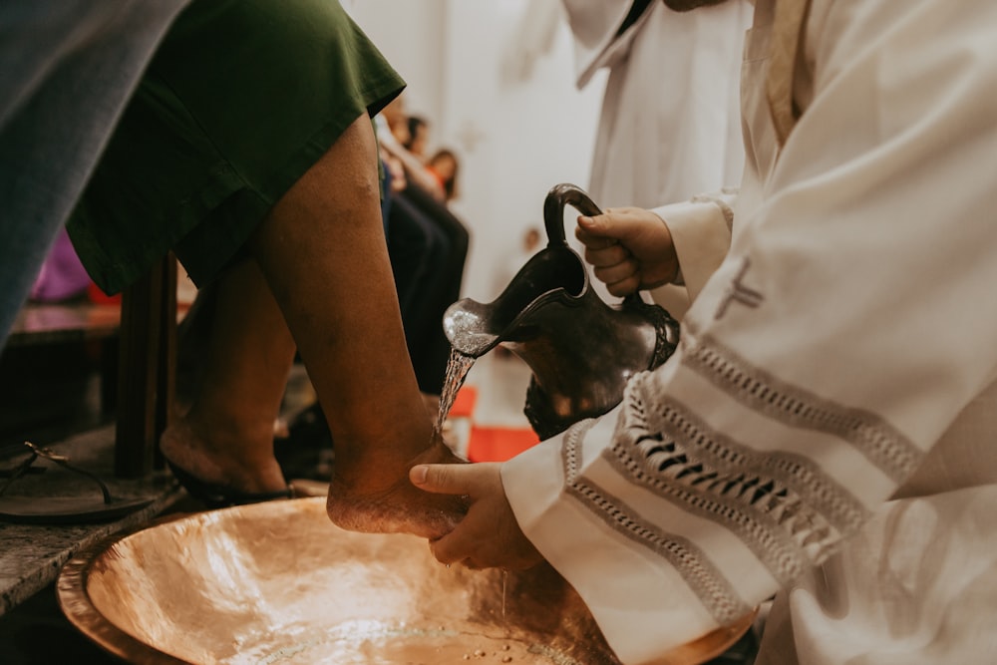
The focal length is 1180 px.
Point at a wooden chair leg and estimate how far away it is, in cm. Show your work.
Pixel: (145, 368)
Opposite edges: (133, 476), (165, 258)
Apparent span = √((165 - 133)² + (476 - 258)²) = 220 px
Actual span ≈ 23.9 cm
Distance = focal length × actual span / apparent span = 1180 × 23.9 / 220 = 128.2 cm
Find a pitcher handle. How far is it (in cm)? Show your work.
Pixel: (558, 218)
Opposite edges: (550, 187), (631, 304)
Apparent span = √((631 - 550)² + (304 - 187)²) = 142 px
Actual span ≈ 11.6 cm
Distance = focal length × actual span / apparent span = 1180 × 11.6 / 142 = 96.4 cm
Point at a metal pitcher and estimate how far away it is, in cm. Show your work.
Pixel: (565, 328)
Opposite edges: (519, 270), (619, 402)
Apparent span = √((619 - 519)² + (402 - 270)²) = 166 px
Actual span ≈ 13.3 cm
Distance = focal length × actual span / apparent span = 1180 × 13.3 / 166 = 94.5 cm
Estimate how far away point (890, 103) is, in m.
0.729
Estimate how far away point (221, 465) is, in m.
1.183
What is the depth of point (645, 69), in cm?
174.0
